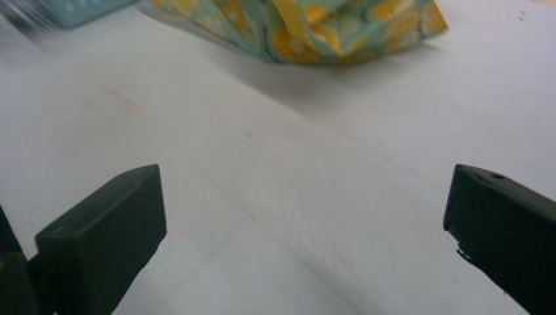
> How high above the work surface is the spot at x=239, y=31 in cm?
Its height is 1.6 centimetres.
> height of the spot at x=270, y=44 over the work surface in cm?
Its height is 1.8 centimetres.
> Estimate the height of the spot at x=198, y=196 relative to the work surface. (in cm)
Its height is 0.0 centimetres.
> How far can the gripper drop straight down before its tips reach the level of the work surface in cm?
The drop is 6.7 centimetres.
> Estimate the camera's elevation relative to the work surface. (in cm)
The camera is at 16.0 centimetres.
